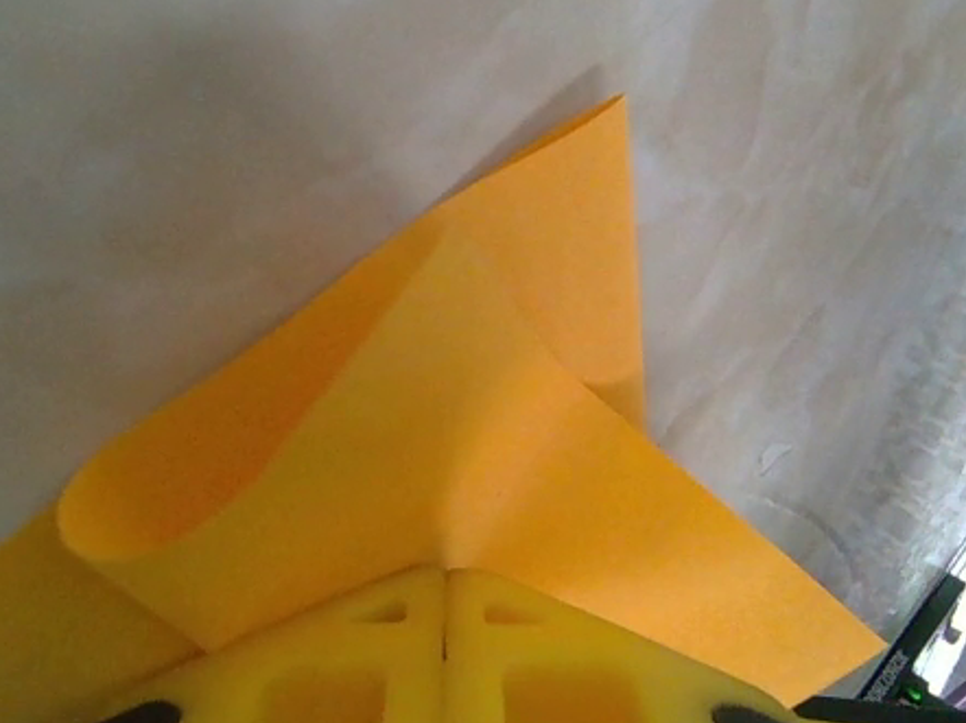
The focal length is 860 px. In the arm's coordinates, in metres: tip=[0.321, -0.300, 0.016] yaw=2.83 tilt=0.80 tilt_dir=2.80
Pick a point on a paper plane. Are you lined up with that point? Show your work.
Paper plane: at (405, 424)
Where the gripper would land, going straight down: (431, 604)
Gap right in the image ~ -0.006 m
Gap up in the image ~ 0.029 m
Image right, in the arm's axes = (cos(yaw), sin(yaw)) = (cos(2.83), sin(2.83)) = (-0.952, 0.307)
Image up, in the arm's axes = (-sin(yaw), cos(yaw)) = (-0.307, -0.952)
Move = gap right * image right + gap up * image up = -0.006 * (-0.952, 0.307) + 0.029 * (-0.307, -0.952) = (-0.003, -0.029) m
Goal = tip + move = (0.321, -0.300) + (-0.003, -0.029) = (0.318, -0.329) m
Length of the move = sqrt((-0.003)**2 + (-0.029)**2) = 0.029 m
Lined up (within 0.02 m)? 0.029 >= 0.02, so no
